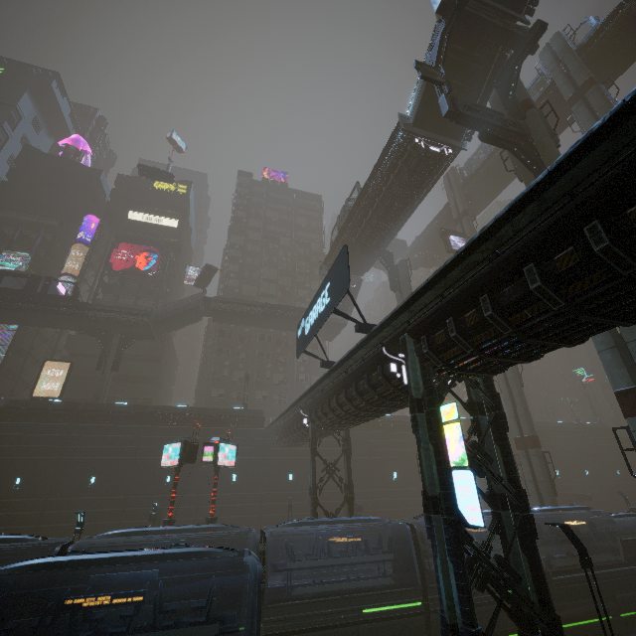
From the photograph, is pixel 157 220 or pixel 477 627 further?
pixel 157 220

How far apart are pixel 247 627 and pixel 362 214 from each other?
93.6ft

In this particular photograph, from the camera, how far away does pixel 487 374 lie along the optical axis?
34.0ft

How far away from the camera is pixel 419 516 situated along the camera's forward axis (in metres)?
18.9

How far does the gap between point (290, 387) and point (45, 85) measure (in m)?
79.7

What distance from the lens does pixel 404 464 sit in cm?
3694

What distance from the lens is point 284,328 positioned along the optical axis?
45.2 m

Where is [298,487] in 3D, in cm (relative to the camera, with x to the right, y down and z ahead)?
(-200, 1747, 3278)

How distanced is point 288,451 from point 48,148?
286 feet

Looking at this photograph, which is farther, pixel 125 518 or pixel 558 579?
pixel 125 518

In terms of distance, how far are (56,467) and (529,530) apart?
35139mm

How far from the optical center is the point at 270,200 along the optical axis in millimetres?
64562

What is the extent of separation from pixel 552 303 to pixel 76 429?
36834 mm

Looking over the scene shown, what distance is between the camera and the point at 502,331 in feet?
25.9

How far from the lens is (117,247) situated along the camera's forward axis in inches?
1887

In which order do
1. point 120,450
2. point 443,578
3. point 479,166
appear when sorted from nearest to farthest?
point 443,578
point 120,450
point 479,166

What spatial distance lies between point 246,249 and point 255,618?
53783mm

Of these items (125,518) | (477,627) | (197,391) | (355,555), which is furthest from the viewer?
(197,391)

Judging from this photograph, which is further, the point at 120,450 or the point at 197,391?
the point at 197,391

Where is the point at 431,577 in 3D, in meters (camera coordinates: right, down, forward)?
(6.74, 15.40, 18.84)

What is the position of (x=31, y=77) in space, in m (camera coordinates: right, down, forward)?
(-58.43, -49.12, 64.81)

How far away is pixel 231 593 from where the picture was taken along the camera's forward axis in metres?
15.9

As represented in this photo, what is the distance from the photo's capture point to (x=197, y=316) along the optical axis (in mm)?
41500
